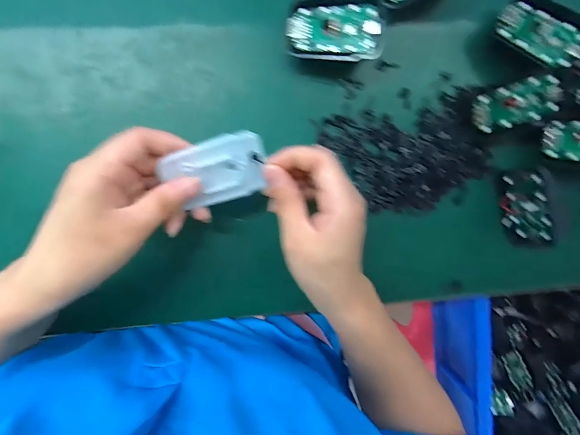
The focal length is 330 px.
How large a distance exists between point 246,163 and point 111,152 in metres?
0.083

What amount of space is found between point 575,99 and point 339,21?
0.694ft

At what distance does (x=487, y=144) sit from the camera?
29.1 centimetres

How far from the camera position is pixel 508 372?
557 mm

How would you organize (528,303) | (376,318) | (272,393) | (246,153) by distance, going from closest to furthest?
(272,393)
(246,153)
(376,318)
(528,303)

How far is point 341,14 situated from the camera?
0.825 ft

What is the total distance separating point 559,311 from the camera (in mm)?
529

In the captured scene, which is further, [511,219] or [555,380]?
[555,380]

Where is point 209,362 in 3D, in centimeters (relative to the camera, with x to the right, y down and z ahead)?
(-4.9, 8.8, 20.1)

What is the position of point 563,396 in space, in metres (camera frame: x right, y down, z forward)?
(0.488, 0.320, 0.592)

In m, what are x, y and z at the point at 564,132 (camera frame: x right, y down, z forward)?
(0.235, -0.073, 0.283)

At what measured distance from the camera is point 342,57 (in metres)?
0.256

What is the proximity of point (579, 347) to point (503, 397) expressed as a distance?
0.503 feet

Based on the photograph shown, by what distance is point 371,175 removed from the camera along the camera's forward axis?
295mm

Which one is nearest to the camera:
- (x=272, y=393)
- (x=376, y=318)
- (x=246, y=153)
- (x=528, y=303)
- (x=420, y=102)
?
(x=272, y=393)

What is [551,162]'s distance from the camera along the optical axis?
0.290 metres

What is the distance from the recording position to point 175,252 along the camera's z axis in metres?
0.311

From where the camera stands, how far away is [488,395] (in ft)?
1.498

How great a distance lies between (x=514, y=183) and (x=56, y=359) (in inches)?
14.80

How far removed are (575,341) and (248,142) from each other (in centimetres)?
64.8

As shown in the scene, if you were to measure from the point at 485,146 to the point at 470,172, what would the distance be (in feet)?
0.080

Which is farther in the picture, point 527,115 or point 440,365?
point 440,365

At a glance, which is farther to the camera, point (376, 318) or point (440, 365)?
point (440, 365)
